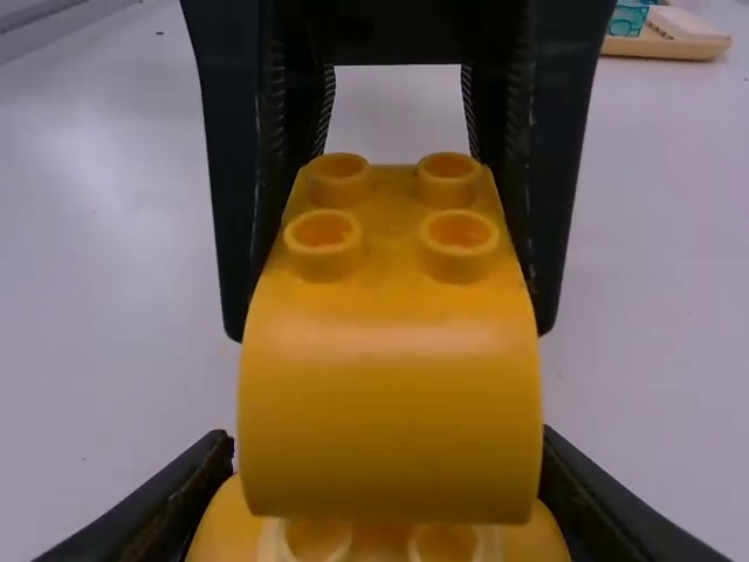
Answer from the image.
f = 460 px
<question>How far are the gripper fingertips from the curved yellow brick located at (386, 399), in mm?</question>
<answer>Around 51 millimeters, I'd say.</answer>
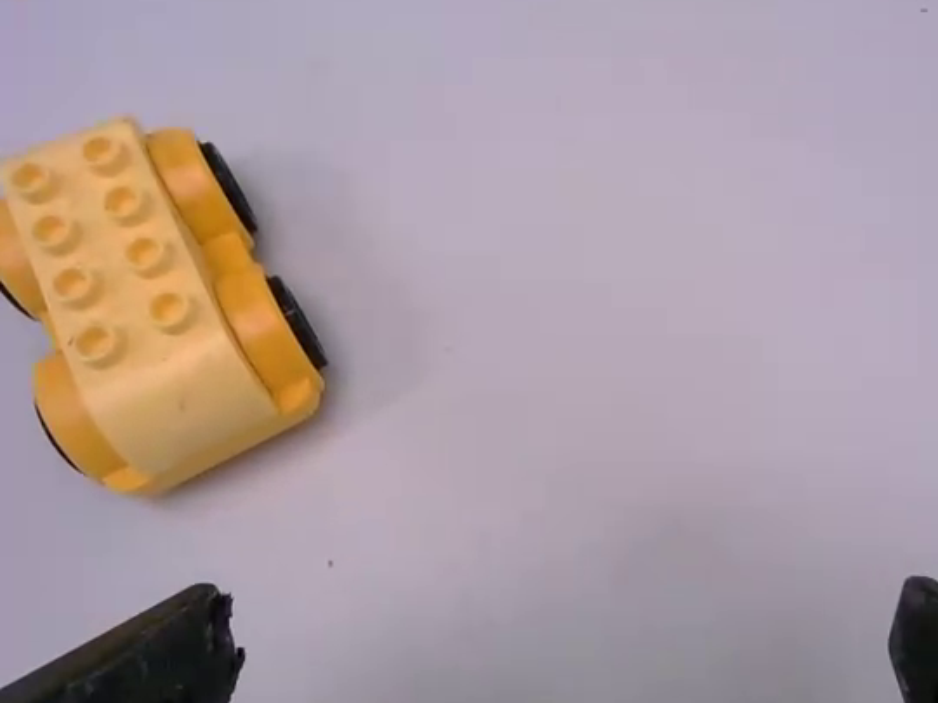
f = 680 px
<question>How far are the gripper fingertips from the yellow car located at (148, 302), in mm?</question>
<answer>Around 114 millimeters, I'd say.</answer>
